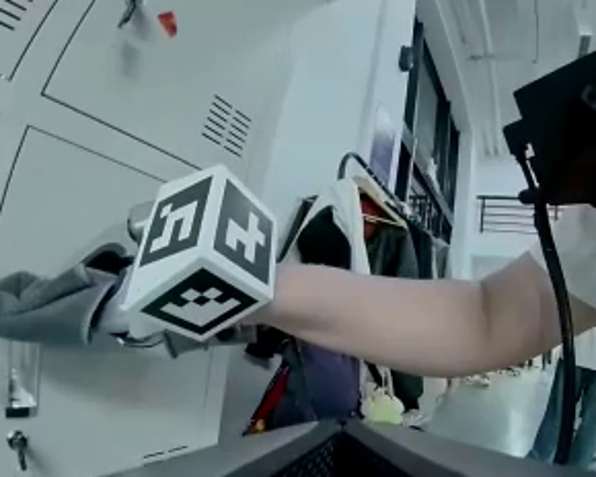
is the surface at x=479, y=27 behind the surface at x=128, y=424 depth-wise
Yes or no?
yes
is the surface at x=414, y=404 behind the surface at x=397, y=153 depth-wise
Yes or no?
no
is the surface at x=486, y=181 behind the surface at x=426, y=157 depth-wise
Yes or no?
yes
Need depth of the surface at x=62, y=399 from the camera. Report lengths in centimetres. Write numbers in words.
twenty-five centimetres
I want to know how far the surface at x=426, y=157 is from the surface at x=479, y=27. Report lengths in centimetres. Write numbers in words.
two hundred thirty centimetres
